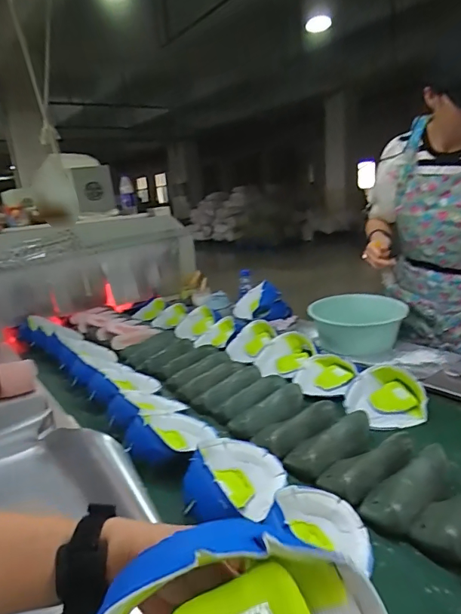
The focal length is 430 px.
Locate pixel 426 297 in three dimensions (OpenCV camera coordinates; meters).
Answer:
(0.650, -0.030, 1.454)

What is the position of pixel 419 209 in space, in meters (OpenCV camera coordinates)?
(0.564, -0.288, 1.320)

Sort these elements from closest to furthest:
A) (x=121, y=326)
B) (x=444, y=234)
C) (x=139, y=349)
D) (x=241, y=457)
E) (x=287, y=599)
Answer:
(x=287, y=599) < (x=241, y=457) < (x=444, y=234) < (x=139, y=349) < (x=121, y=326)

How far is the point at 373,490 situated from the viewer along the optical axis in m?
0.777

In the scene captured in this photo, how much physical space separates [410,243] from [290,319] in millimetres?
595

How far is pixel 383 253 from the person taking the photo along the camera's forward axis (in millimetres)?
1260

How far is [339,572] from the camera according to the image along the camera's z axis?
0.854ft

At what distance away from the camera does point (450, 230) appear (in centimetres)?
129.4

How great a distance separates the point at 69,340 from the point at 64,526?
1561 mm

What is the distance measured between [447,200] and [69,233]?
1722 millimetres

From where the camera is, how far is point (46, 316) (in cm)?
213.7

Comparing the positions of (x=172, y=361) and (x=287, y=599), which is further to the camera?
(x=172, y=361)

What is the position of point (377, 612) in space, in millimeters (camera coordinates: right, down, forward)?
(87, 181, 251)

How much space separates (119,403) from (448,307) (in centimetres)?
107.7

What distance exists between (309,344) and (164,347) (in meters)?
0.508

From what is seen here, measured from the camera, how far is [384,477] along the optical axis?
2.636 feet

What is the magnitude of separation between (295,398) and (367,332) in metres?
0.433

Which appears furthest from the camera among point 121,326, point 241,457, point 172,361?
point 121,326

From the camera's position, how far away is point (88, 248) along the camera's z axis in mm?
2302

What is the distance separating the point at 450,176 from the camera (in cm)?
123.5

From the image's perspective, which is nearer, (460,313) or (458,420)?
(458,420)

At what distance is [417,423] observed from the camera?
1029 millimetres
